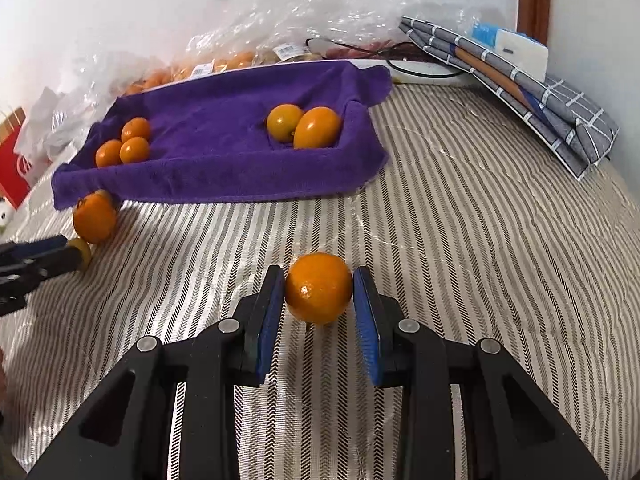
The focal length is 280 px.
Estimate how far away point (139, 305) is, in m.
0.139
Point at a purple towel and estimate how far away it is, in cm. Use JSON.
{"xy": [230, 135], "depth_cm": 26.0}
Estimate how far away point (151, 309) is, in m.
0.137
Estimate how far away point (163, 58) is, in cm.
45.5
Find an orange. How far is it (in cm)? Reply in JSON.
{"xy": [319, 282], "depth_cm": 10.8}
